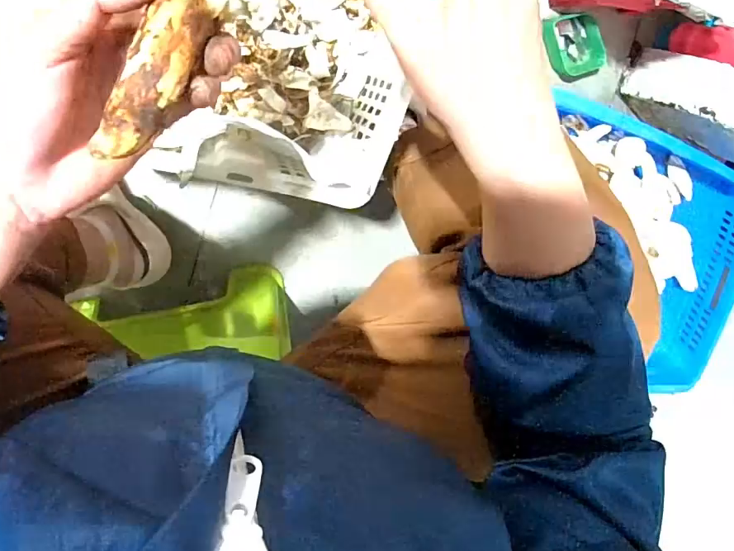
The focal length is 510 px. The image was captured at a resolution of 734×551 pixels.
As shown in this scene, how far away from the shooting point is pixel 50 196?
18.5 cm

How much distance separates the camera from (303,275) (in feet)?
2.753

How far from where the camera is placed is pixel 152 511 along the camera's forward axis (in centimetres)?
11.4

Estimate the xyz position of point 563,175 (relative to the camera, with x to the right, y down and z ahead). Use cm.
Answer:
(9.0, -4.7, 21.6)

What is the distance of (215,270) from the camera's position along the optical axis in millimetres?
798

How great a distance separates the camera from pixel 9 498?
10.1 cm

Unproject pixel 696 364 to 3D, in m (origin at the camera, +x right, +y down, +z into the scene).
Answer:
(0.662, 0.136, 0.838)

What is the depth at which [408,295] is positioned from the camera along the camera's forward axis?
0.414 meters

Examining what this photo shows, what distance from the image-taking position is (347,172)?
0.426 m

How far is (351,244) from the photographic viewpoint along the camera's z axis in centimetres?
82.4

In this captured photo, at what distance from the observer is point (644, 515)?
0.227m

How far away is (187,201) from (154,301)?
203 millimetres

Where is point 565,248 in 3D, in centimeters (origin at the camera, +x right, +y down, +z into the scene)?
(9.4, -1.5, 22.6)
